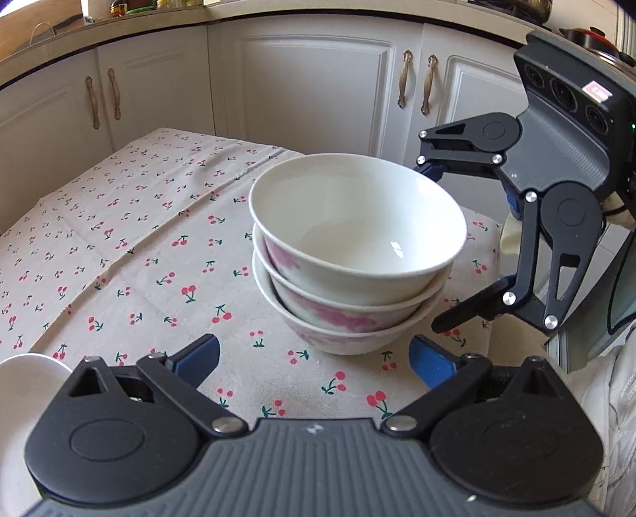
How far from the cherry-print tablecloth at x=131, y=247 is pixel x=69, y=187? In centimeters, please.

26 cm.

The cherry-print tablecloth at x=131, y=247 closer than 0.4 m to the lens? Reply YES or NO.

YES.

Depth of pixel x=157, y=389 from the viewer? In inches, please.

3 in.

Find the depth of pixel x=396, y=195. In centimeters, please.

18 cm.

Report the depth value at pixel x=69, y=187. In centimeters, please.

34 cm.

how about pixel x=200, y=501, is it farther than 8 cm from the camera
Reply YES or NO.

NO.

